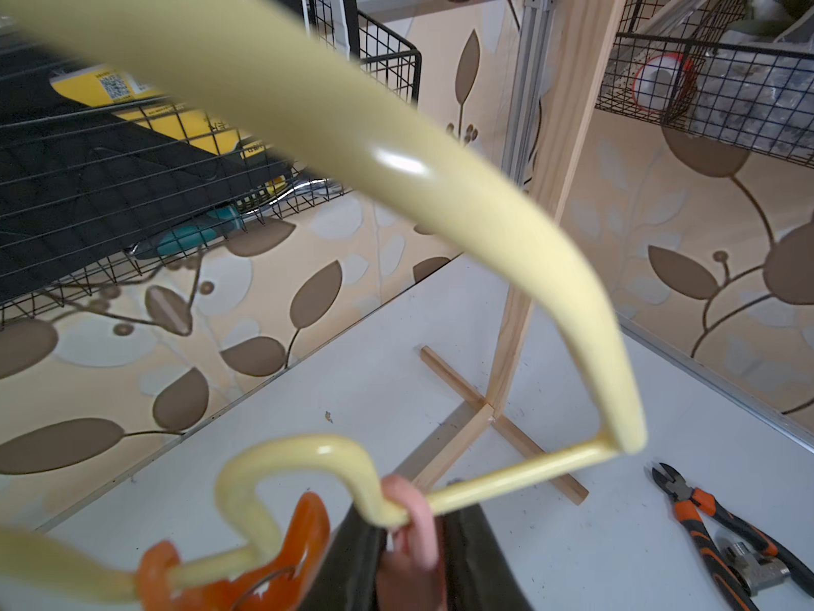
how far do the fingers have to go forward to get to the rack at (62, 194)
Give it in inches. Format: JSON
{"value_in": 3.9}

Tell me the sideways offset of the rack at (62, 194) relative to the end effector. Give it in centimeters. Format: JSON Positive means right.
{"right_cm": -16.4}

